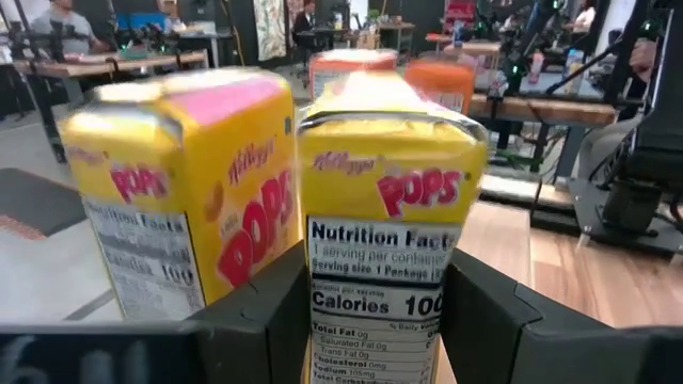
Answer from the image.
Question: Give the depth of pixel (x=433, y=178) relative to the camera. A rough figure will do. Say it as you would aloud.
Answer: Seven centimetres.

Question: Give the depth of pixel (x=539, y=148) relative to the camera. A rough figure will do. Say it as you would aloud.
Answer: Two hundred sixty-one centimetres.

Question: Give the depth of pixel (x=606, y=234) relative to the camera. A rough figure will do. Say it as you would aloud.
Answer: Forty-nine centimetres.

Question: Give the depth of pixel (x=410, y=351) relative to the camera. A rough figure will do. Say it as you would aloud.
Answer: Nine centimetres.

Question: Give the depth of pixel (x=317, y=243) relative to the camera. A rough figure will do. Say it as you would aloud.
Answer: Eight centimetres.

Question: Give the depth of pixel (x=625, y=152) relative to the camera. A rough figure will do. Say it as you would aloud.
Answer: Forty-five centimetres.

Question: How far does pixel (x=164, y=330) lie from the point of view of this shot? A rough figure will do. Say it as you would aloud.
Answer: Four centimetres.

Question: How far is pixel (x=625, y=152) from pixel (x=164, y=330)? A rough figure will do. Say it as you would aloud.
Answer: Fifty-eight centimetres.

